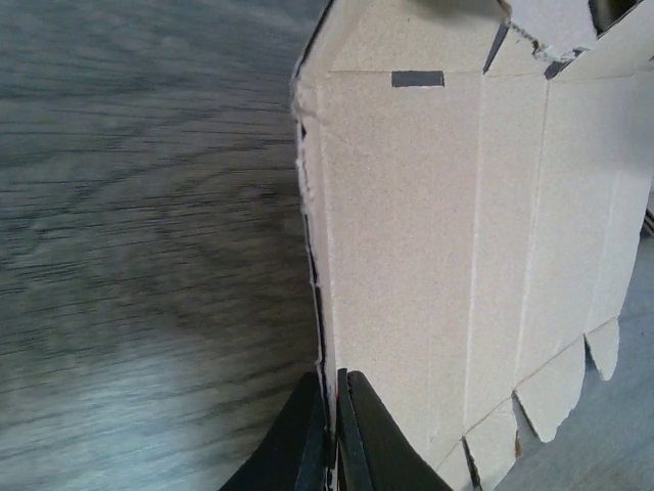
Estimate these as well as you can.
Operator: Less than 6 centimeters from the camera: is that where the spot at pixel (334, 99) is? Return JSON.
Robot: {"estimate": false}
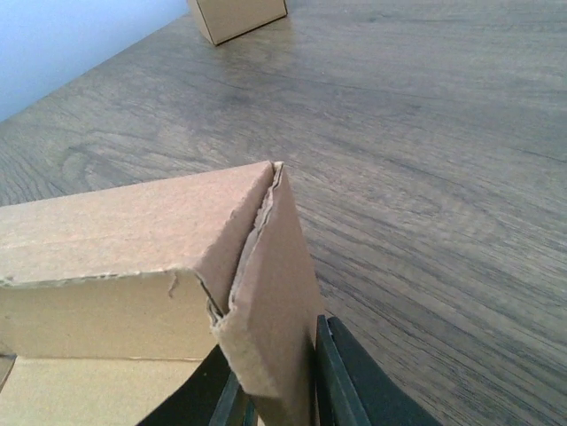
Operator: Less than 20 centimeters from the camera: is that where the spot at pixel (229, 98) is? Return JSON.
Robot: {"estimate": false}
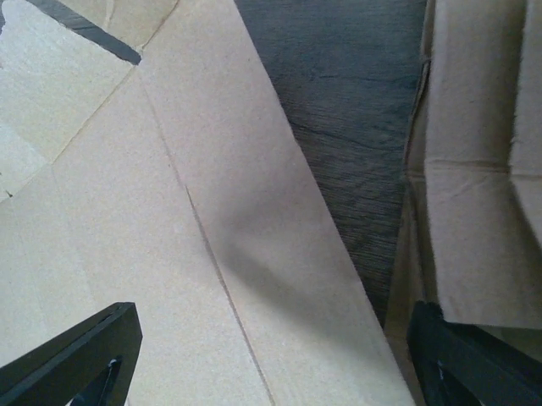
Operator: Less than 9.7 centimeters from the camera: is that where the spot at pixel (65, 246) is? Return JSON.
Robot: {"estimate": false}
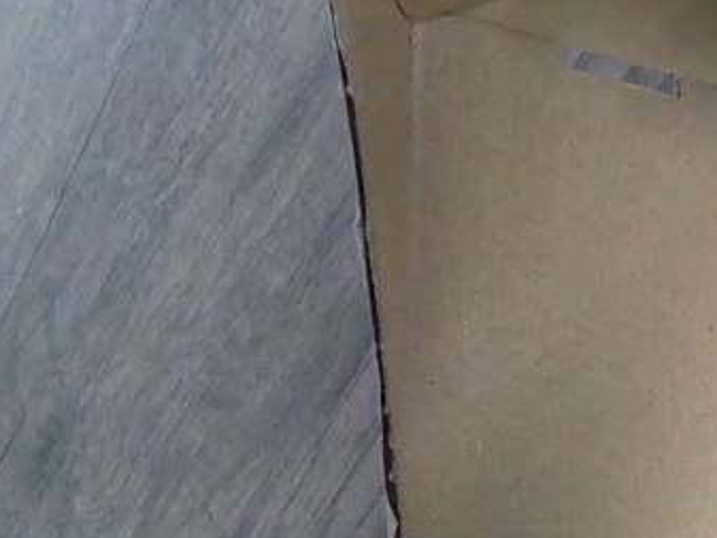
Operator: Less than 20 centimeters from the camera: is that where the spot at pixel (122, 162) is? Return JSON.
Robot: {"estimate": false}
